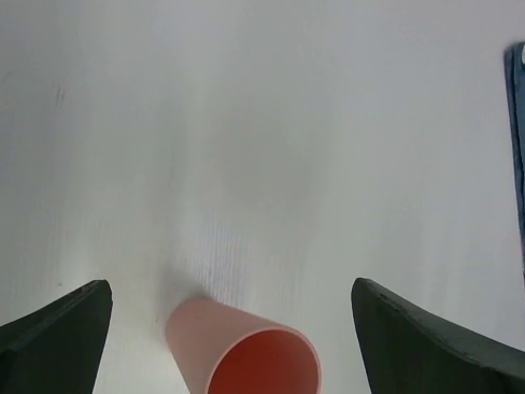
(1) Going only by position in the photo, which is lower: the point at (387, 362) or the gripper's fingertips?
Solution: The point at (387, 362)
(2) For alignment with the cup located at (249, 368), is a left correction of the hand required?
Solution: No
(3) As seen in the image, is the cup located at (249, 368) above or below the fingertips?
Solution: Below
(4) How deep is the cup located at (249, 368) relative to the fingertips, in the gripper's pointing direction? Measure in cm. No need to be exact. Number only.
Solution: 6
